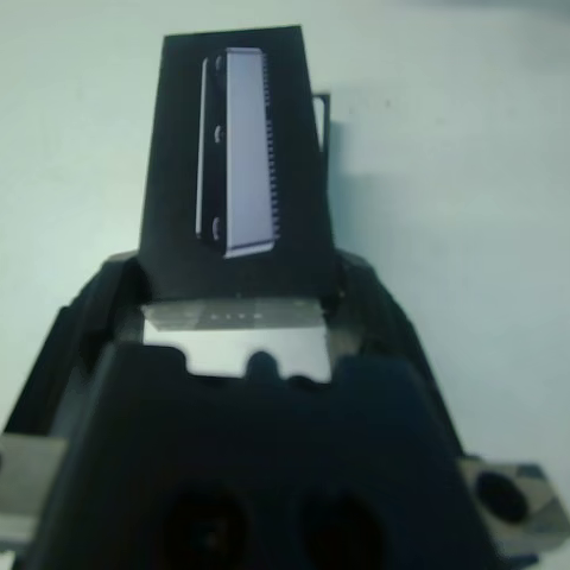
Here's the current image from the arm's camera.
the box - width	0.056 meters
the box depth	0.102 meters
